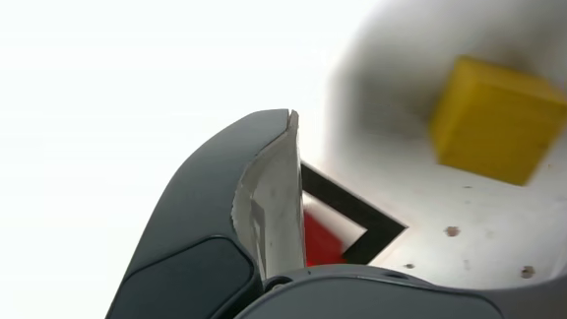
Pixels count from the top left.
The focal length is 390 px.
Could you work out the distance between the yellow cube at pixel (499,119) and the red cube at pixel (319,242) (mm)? ~125 mm
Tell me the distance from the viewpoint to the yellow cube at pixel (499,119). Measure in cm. ~15.6 cm
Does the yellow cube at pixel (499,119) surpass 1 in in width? yes
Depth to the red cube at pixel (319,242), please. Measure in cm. ~23.5 cm
